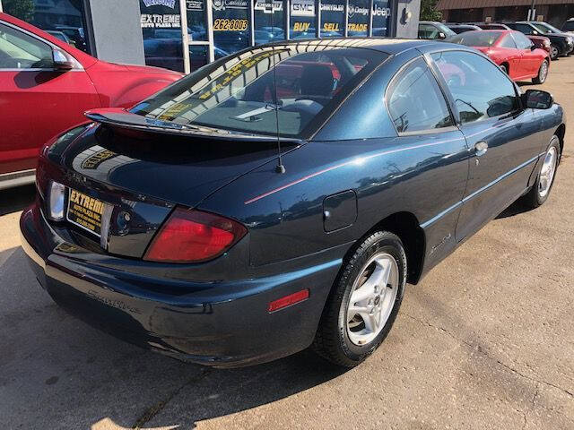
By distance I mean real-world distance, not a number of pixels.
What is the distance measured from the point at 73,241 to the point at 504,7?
51969mm

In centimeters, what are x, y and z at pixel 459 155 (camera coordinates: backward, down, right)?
(-288, -34, 98)

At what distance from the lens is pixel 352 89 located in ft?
8.09

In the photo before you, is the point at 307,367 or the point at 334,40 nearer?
the point at 307,367

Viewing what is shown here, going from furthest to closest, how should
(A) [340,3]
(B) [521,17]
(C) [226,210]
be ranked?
(B) [521,17] > (A) [340,3] > (C) [226,210]

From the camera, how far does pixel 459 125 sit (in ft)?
9.89

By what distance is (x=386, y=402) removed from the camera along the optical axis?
2318 mm

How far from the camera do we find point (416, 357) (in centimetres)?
263

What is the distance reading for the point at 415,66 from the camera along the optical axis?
112 inches

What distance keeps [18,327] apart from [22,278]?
23.4 inches

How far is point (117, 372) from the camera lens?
8.15 feet

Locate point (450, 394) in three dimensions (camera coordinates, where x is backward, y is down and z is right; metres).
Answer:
(-2.37, 0.84, 0.76)

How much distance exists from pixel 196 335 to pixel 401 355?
122 cm

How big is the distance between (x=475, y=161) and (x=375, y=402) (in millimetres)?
1568

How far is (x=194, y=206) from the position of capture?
187 cm

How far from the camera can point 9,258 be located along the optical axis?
3.58 metres

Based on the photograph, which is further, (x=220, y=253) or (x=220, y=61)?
(x=220, y=61)

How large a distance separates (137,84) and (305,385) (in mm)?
3531

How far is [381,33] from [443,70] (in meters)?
12.5

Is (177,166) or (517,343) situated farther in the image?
(517,343)

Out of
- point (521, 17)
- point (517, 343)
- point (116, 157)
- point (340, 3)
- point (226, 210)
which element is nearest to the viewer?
point (226, 210)

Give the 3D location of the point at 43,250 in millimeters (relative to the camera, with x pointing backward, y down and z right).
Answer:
(-2301, 160, -1099)

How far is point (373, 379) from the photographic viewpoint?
8.12ft
